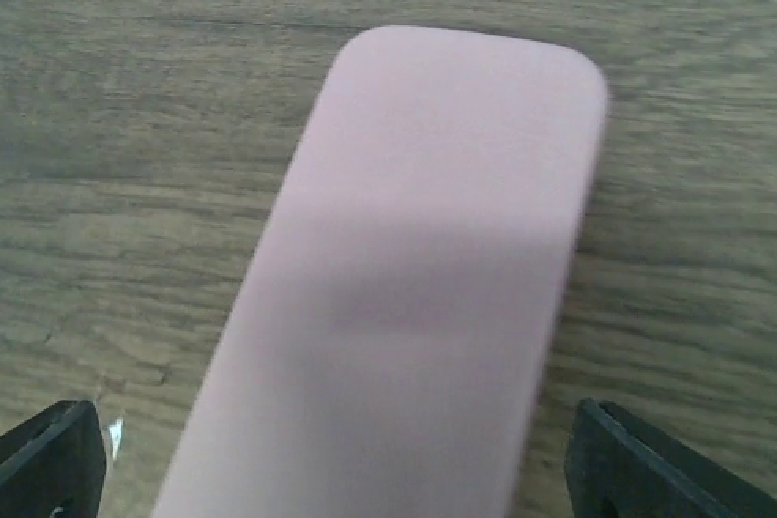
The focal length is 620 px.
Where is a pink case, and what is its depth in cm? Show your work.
Pixel: (347, 458)
Edge pixels: (239, 294), (541, 374)
Size in pixels = √((541 − 239)² + (374 − 294)²) = 312 px
Physical size ≈ 6.8 cm
Distance from the camera = focal length × physical size / size in pixels = 620 × 6.8 / 312 = 13.5 cm
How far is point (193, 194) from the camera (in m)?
0.196
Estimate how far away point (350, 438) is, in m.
0.127
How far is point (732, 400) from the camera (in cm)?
13.4
